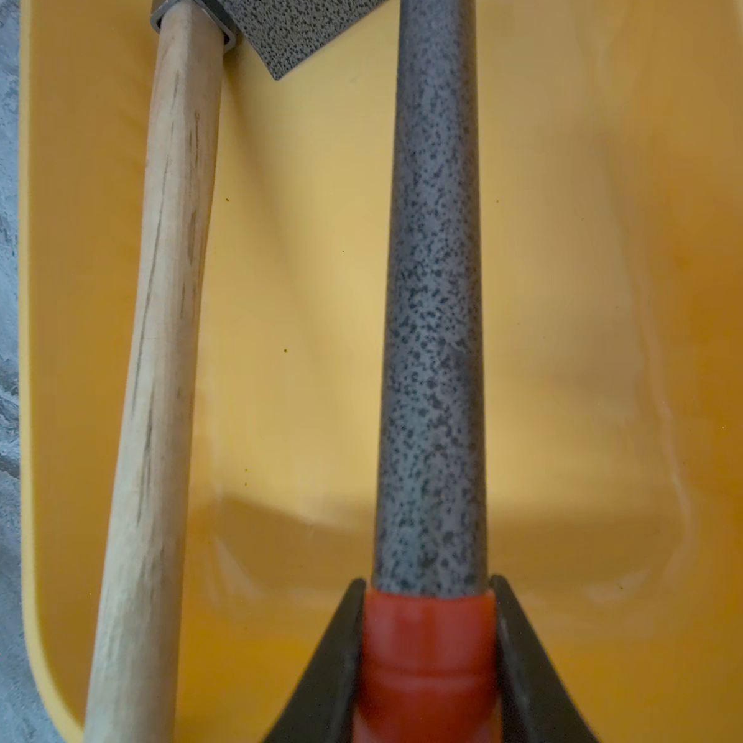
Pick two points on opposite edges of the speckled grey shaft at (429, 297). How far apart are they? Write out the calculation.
Physical size: about 2.0 cm
Edges: (387, 297), (480, 297)
Apparent size = 480 - 387 = 93 px
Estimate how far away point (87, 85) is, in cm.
18.7
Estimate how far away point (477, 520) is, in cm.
7.3
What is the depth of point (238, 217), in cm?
20.6
